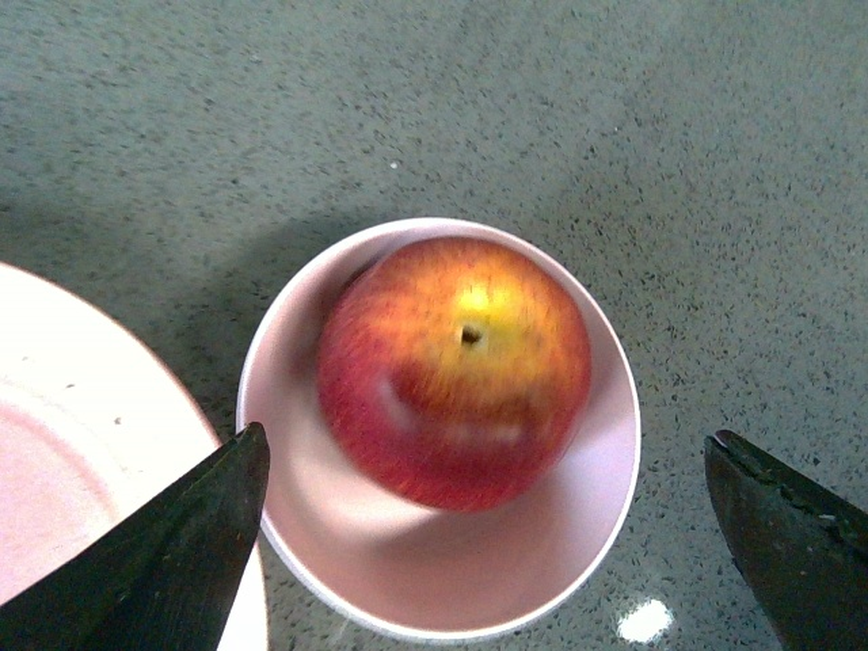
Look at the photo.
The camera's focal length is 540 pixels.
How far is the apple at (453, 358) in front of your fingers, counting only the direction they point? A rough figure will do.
3cm

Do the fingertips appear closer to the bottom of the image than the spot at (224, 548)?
no

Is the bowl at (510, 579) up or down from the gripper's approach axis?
down

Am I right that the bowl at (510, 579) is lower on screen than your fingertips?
yes

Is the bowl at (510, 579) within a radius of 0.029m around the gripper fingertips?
no

